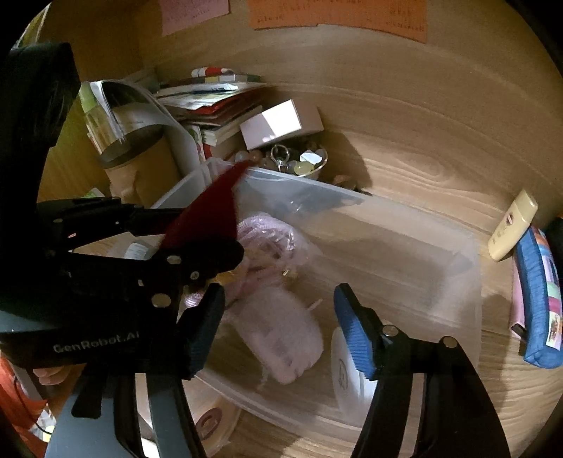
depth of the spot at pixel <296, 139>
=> It's 0.230 m away.
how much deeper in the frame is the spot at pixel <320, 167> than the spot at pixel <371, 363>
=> 0.161 m, approximately.
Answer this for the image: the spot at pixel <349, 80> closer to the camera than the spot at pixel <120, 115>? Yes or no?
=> Yes.
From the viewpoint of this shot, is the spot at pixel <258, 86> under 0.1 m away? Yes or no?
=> No.
